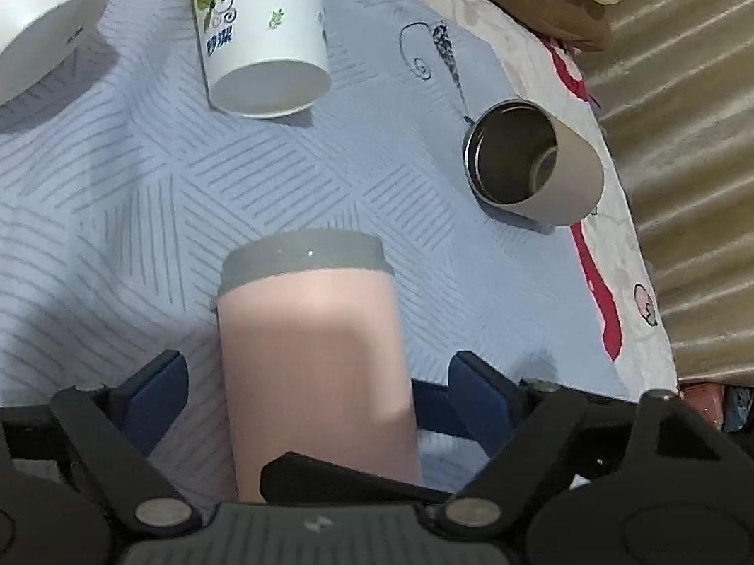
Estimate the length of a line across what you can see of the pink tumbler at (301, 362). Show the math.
Physical span ≈ 5.7 cm
Edges: (223, 372), (405, 350)
Span in pixels = √((405 - 223)² + (372 - 350)²) = 183 px
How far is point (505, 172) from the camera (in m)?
0.345
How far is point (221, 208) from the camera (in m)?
0.208
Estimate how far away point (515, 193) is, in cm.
33.0
